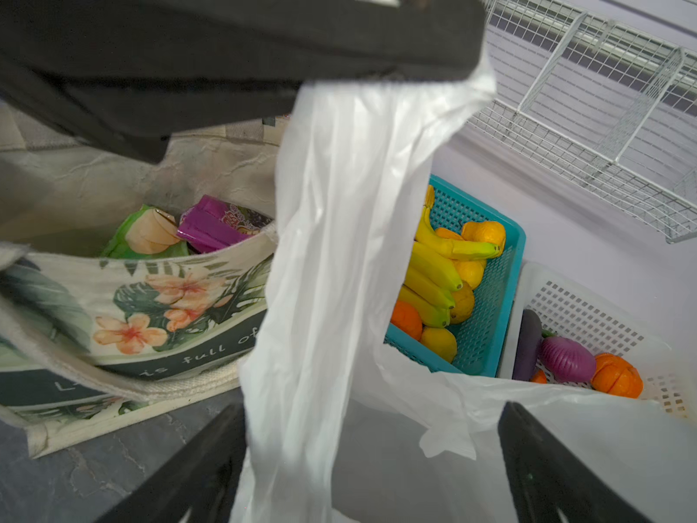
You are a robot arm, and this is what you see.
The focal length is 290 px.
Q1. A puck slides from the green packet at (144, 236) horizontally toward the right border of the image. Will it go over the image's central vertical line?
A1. yes

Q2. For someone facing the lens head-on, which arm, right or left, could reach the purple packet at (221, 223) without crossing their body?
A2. right

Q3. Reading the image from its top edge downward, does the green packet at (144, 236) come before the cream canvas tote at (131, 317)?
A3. yes

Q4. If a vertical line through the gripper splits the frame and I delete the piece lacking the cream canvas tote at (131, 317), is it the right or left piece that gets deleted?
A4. right

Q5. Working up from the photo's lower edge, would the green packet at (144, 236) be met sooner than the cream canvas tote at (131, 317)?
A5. no

